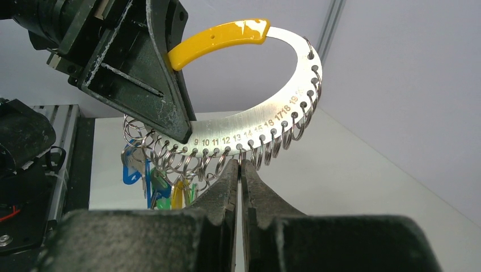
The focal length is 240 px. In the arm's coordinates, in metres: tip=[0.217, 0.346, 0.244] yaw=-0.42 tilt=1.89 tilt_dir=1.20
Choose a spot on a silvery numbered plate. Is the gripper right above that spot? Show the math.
Silvery numbered plate: pixel (273, 111)
Spot straight below the gripper: (239, 164)
Error right in the image ≈ 0.017 m
Error up in the image ≈ 0.019 m
Image right, in the arm's axes = (cos(yaw), sin(yaw)) = (cos(-0.42), sin(-0.42)) = (0.913, -0.408)
Image up, in the arm's axes = (-sin(yaw), cos(yaw)) = (0.408, 0.913)
Move = error right * image right + error up * image up = 0.017 * (0.913, -0.408) + 0.019 * (0.408, 0.913) = (0.023, 0.010) m
Goal = tip + move = (0.217, 0.346) + (0.023, 0.010) = (0.240, 0.356) m
Length of the move = sqrt(0.023^2 + 0.010^2) = 0.025 m
Lined up (within 0.02 m)? 0.025 >= 0.02, so no
